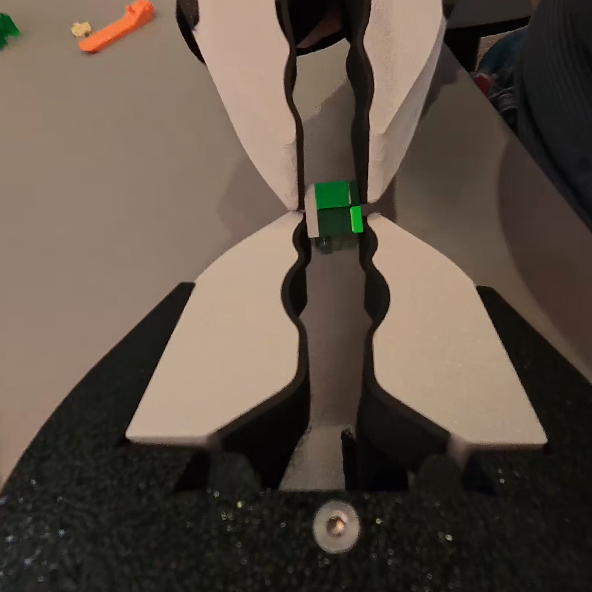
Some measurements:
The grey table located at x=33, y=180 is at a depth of 26.8 cm.
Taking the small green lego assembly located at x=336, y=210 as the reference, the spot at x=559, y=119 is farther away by 8.0 cm.
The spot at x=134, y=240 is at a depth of 23.7 cm.
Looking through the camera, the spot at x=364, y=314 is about 19.8 cm away.
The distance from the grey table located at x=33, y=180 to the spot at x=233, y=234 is 14.3 cm.
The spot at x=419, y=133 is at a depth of 24.4 cm.
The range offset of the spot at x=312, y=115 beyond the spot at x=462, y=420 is 19.6 cm.
